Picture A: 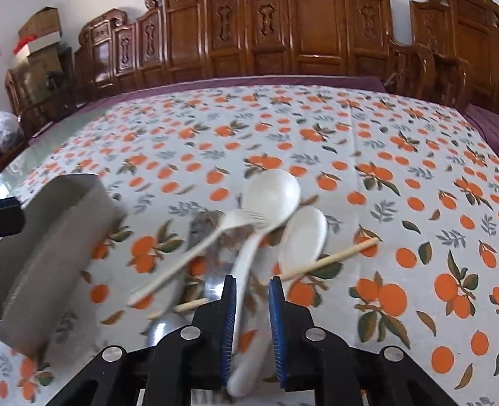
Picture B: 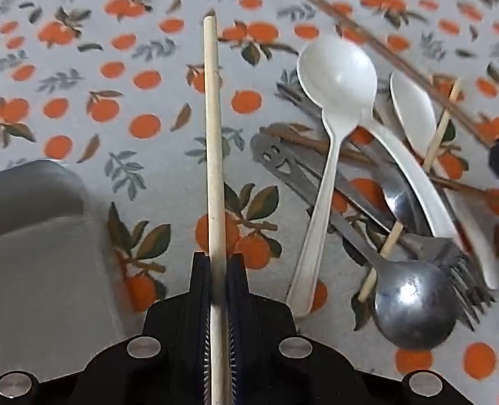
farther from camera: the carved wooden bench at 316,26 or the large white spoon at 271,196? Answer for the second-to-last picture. the carved wooden bench
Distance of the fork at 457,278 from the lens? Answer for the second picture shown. 20.9 centimeters
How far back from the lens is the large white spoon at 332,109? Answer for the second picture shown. 26.1 centimeters
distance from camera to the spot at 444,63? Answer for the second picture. 30.4 centimeters
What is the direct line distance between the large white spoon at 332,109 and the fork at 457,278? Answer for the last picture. 13.1 centimeters
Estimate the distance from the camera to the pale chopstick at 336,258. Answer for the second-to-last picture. 19.1 centimeters
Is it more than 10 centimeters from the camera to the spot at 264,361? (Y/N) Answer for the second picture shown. N
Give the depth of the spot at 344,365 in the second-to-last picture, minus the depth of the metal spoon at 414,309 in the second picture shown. -13.7 centimeters
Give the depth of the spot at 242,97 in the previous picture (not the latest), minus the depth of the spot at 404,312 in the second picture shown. 33.6 centimeters
